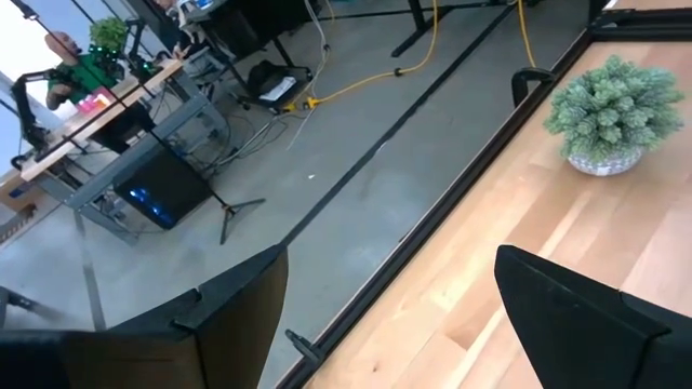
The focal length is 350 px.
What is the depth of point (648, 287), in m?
0.38
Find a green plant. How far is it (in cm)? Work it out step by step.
Pixel: (613, 115)
Opposite edges: (590, 70), (639, 148)
Size in the image = sqrt((639 - 590)^2 + (148 - 70)^2) = 92 px
Real size ≈ 11.9 cm
Depth = focal length * real size / size in the image = 350 * 11.9 / 92 = 45.3 cm
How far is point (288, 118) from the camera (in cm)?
300.1
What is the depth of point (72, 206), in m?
2.39
